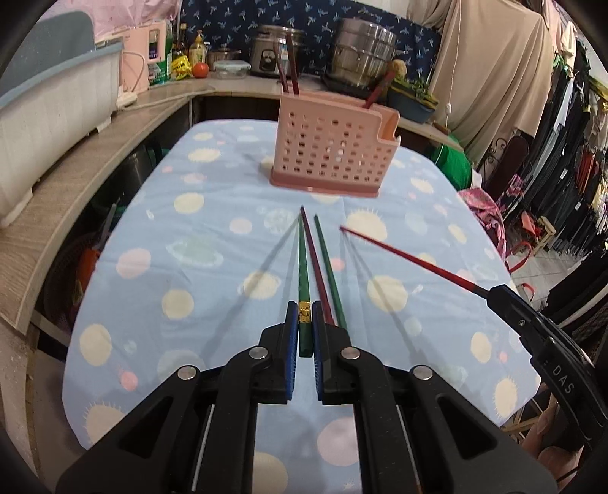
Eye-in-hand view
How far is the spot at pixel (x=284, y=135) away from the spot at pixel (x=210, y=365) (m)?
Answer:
0.291 metres
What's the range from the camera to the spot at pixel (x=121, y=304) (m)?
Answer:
0.186 metres
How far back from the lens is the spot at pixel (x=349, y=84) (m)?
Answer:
0.813 metres
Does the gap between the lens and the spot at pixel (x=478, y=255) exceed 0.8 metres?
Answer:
No
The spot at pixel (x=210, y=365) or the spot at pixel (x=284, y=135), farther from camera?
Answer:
The spot at pixel (x=284, y=135)
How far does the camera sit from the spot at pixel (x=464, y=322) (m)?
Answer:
0.249 metres
